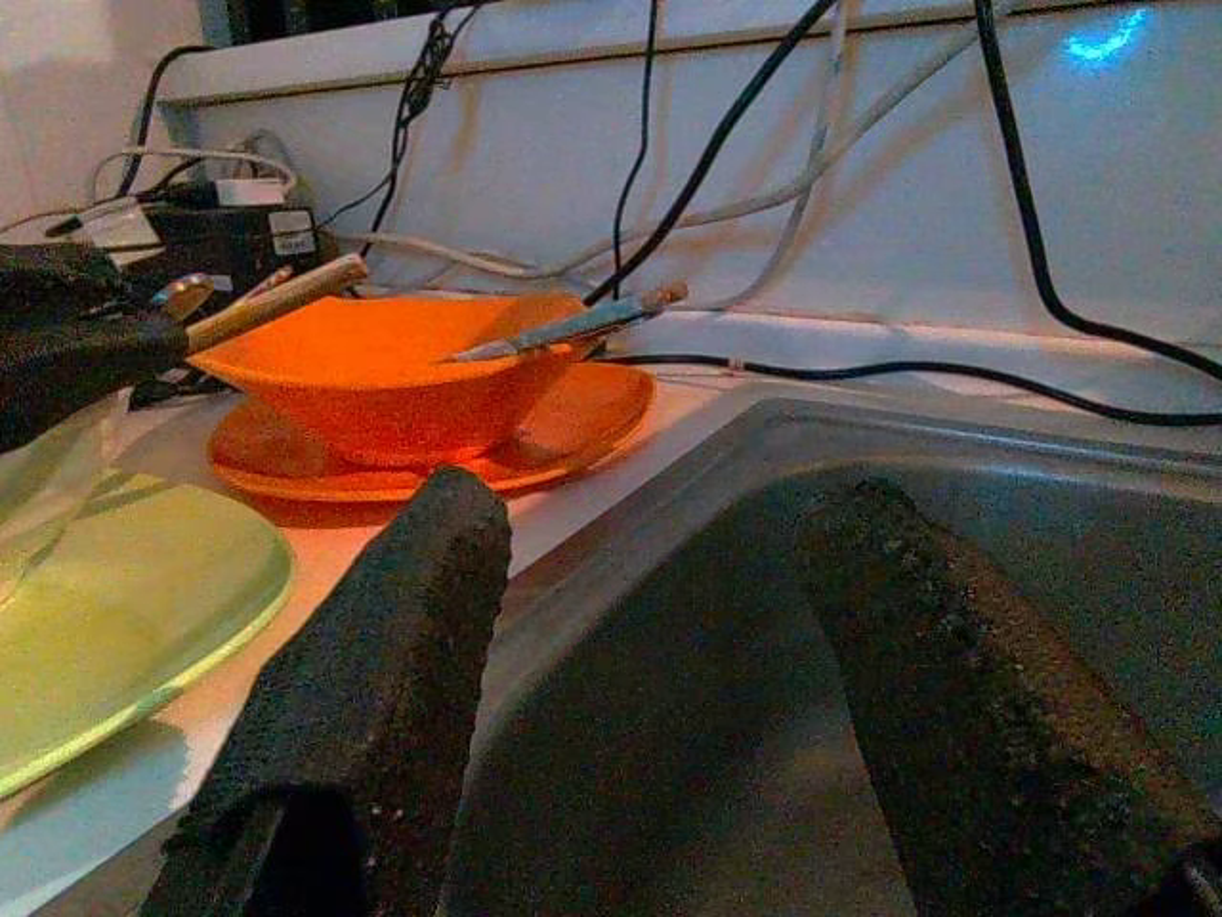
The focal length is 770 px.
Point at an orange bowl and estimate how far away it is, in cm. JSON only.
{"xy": [405, 421], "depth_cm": 29.5}
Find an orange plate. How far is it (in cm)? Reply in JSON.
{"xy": [592, 409], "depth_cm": 38.0}
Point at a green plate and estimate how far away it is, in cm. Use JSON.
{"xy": [167, 574], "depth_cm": 22.3}
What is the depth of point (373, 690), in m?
0.062
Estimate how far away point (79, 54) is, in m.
0.636
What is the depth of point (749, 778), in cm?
33.4
